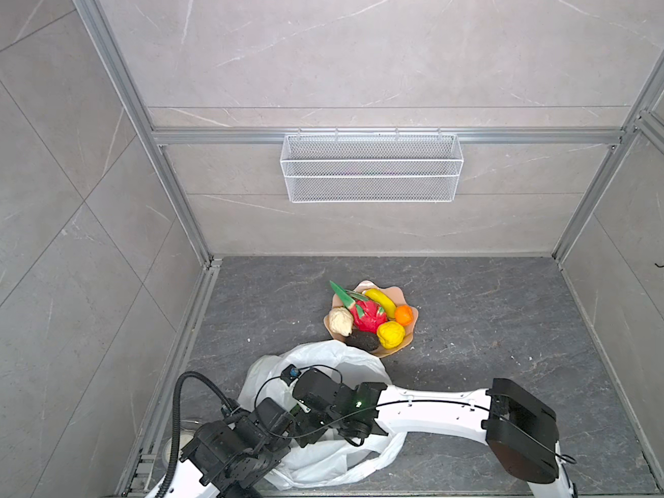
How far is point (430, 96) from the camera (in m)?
0.868
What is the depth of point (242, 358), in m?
0.995
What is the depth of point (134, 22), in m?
0.759
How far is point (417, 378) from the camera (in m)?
0.954
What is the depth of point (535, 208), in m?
1.121
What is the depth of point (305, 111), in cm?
89.6
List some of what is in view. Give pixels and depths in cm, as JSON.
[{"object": "white wire mesh basket", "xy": [419, 172], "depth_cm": 89.7}]
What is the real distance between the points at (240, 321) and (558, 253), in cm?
104.6
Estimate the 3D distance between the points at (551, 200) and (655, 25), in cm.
43.8
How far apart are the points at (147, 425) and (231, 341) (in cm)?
28.0
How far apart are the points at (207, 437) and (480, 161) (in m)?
0.903
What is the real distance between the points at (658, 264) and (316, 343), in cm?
79.0
